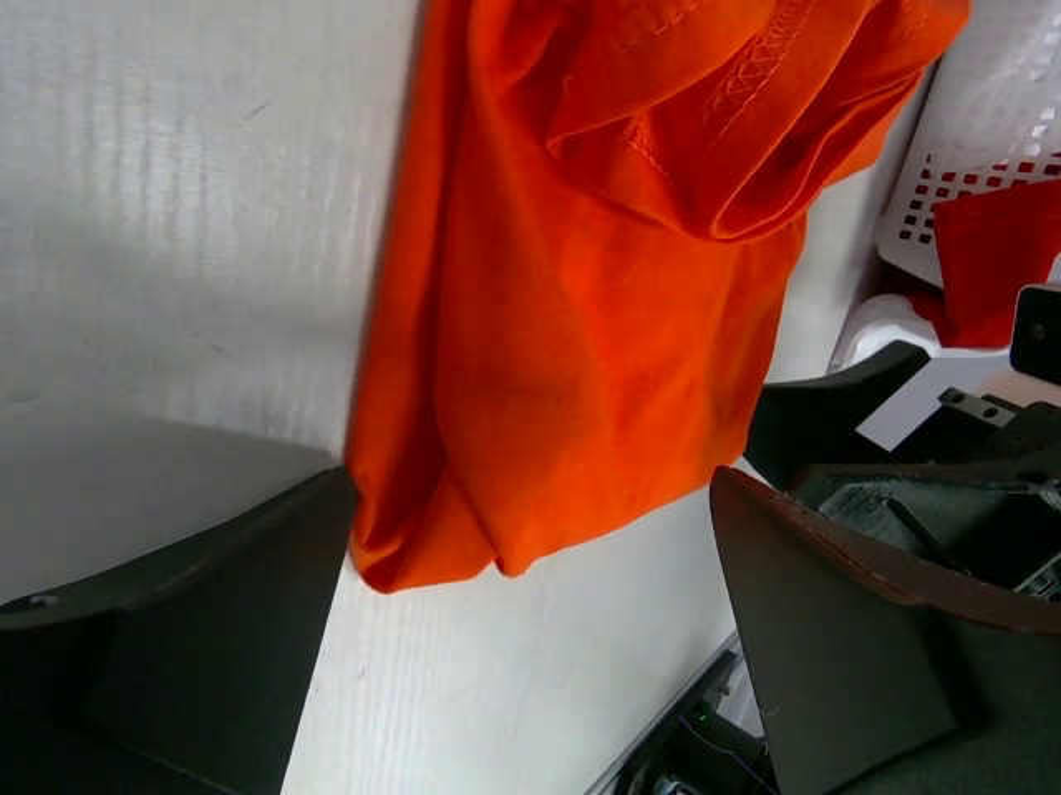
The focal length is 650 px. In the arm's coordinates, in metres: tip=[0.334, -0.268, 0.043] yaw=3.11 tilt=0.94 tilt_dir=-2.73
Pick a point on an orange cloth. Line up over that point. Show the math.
Orange cloth: pixel (617, 161)
Where the gripper would land: (504, 471)
Gap right in the image ≈ 0.033 m
Gap up in the image ≈ 0.066 m
Image right, in the arm's axes = (cos(yaw), sin(yaw)) = (cos(3.11), sin(3.11)) = (-1.000, 0.032)
Image up, in the arm's axes = (-sin(yaw), cos(yaw)) = (-0.032, -1.000)
Move = gap right × image right + gap up × image up = 0.033 × (-1.000, 0.032) + 0.066 × (-0.032, -1.000) = (-0.035, -0.065) m
New position = tip + move = (0.334, -0.268) + (-0.035, -0.065) = (0.299, -0.333) m
Distance to move = √((-0.035)² + (-0.065)²) = 0.074 m
Already lined up (within 0.02 m)? 0.074 ≥ 0.02, so no
